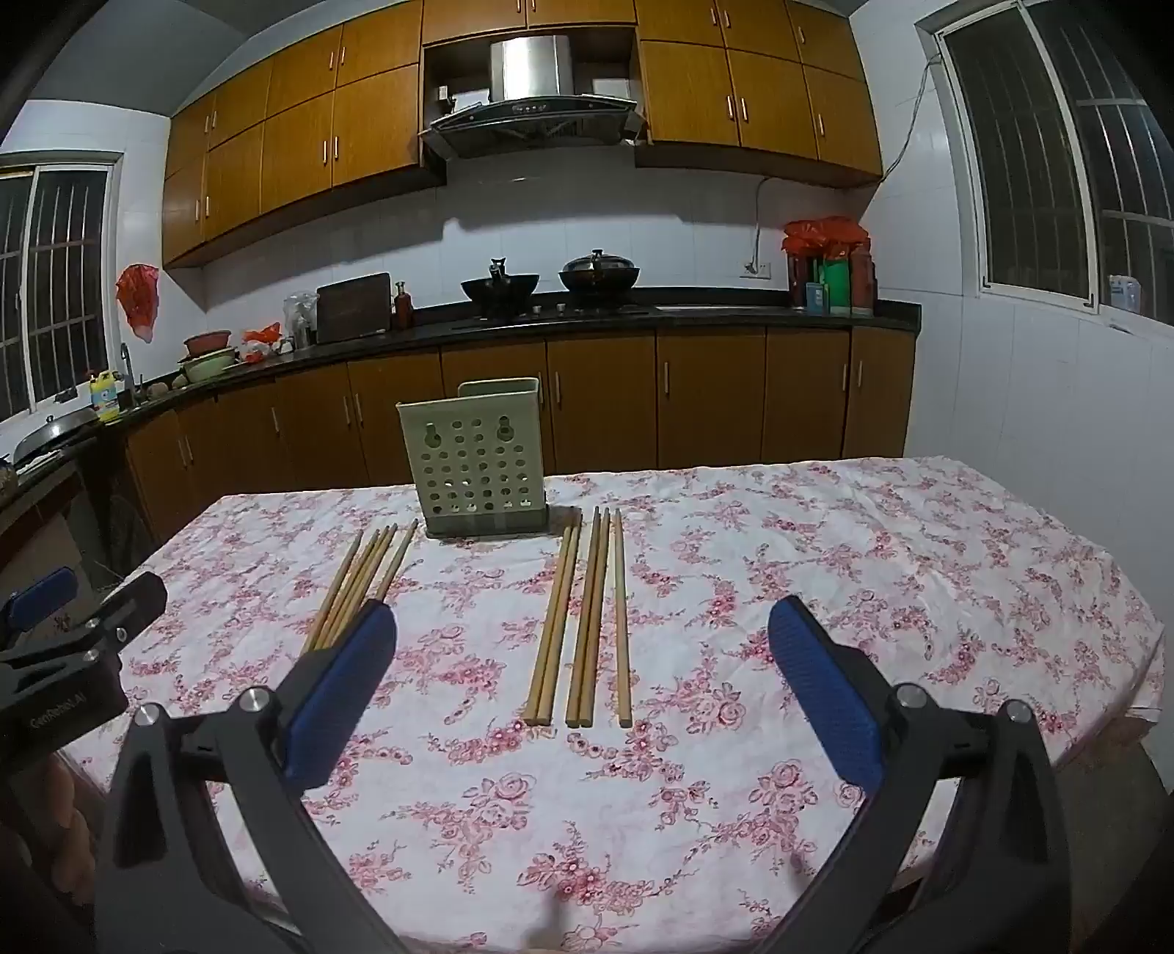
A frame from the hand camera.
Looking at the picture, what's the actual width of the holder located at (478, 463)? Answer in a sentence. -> It's about 5.0 inches across.
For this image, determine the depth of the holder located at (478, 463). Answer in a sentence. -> The holder located at (478, 463) sits about 16.2 inches away.
